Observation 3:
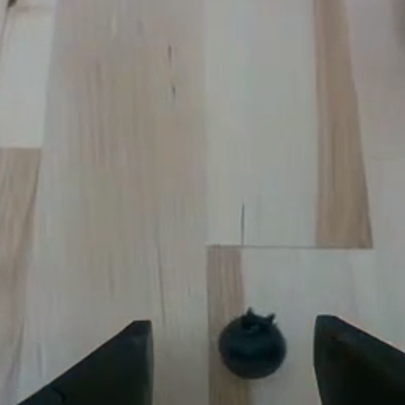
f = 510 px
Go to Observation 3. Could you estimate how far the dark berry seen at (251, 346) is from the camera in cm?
Roughly 11.4 cm
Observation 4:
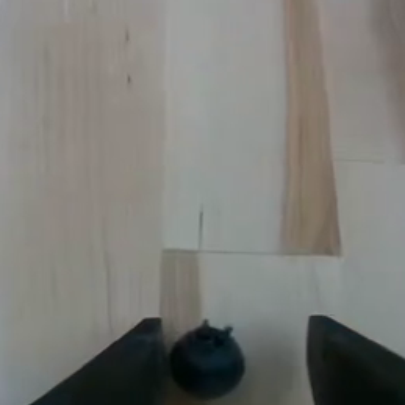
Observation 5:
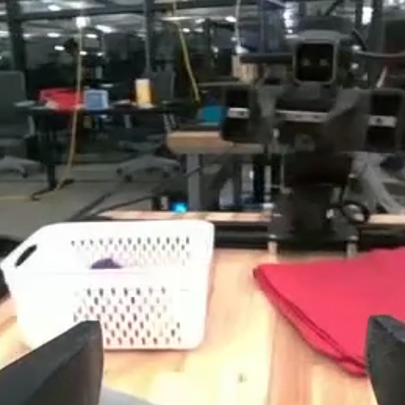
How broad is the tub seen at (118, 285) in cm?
Roughly 18.1 cm
